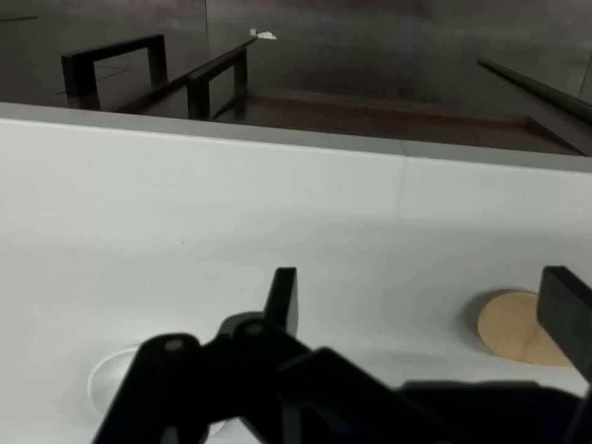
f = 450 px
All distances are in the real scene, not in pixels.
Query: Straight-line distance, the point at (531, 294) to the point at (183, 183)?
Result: roughly 27.6 centimeters
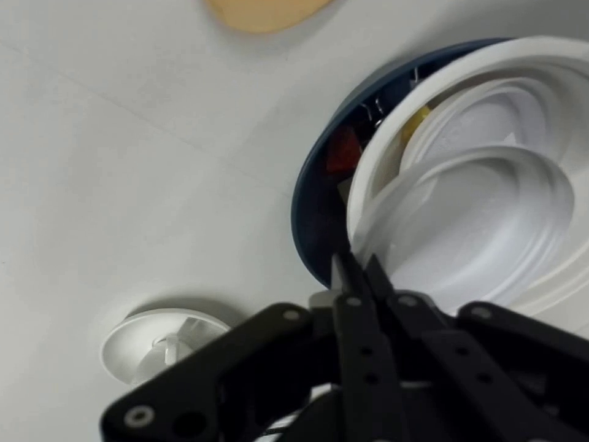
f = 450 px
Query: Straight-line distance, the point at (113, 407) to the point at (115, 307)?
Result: roughly 30.0 centimeters
